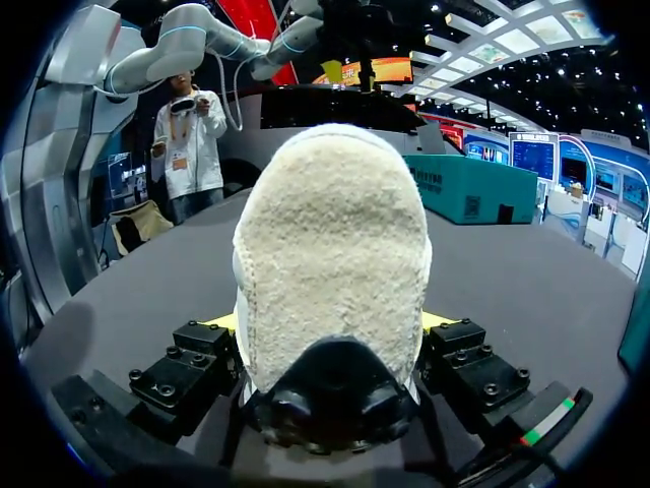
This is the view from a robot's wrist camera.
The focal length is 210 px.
From the camera's point of view, is the point at x=490, y=168 more than 70 centimetres away? Answer in JSON. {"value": false}
In this picture, how far from the camera is the point at x=413, y=319 in centimetres? Answer in JSON. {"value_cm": 6.0}
Can you tell me which is farther away, the point at x=164, y=234 or the point at x=241, y=93? Answer in JSON. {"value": "point at x=241, y=93"}
For the point at x=418, y=330 and the point at x=194, y=253, whose distance to the camera is larger? Answer in JSON. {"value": "point at x=194, y=253"}
